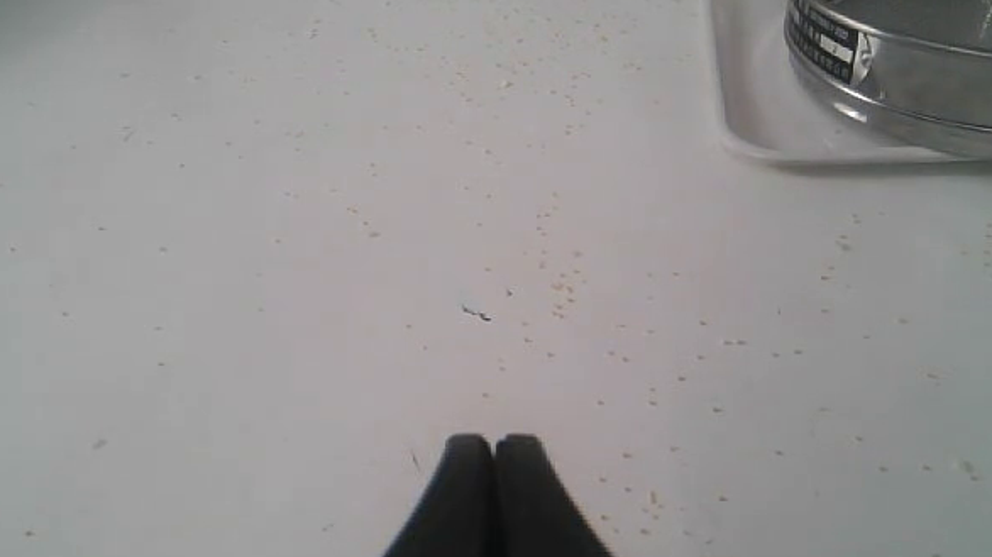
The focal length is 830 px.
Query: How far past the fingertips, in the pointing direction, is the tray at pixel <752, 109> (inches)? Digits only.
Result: 12.3
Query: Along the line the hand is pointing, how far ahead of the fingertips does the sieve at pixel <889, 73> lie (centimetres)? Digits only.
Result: 25.4
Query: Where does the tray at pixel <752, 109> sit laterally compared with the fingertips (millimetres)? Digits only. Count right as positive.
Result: 132
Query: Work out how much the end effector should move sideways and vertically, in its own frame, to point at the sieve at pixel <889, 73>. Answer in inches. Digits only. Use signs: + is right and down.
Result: 6.6, -1.1
